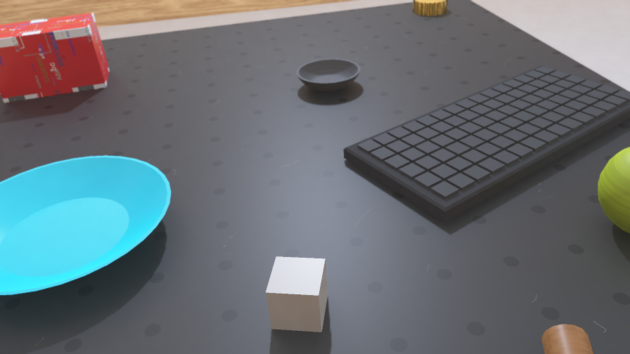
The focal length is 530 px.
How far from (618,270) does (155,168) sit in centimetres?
37.6

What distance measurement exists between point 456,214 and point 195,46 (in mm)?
551

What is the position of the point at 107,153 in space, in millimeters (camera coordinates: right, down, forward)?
(-217, -25, 556)

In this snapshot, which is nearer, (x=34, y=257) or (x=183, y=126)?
(x=34, y=257)

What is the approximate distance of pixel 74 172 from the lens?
1.619 feet

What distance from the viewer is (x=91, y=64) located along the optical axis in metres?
0.69

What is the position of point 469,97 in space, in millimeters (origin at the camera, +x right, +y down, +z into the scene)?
(168, -87, 580)

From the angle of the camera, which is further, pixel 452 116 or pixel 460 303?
pixel 452 116

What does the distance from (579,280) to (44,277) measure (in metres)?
0.38

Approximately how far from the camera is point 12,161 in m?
0.55

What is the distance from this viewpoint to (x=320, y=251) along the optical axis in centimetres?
40.5

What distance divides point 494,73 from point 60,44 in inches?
21.37

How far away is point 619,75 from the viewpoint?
7.902 feet

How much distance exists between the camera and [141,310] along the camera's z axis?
366 mm

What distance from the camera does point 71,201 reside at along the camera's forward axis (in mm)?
477

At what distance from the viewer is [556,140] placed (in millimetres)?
493

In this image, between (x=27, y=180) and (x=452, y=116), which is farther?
(x=452, y=116)
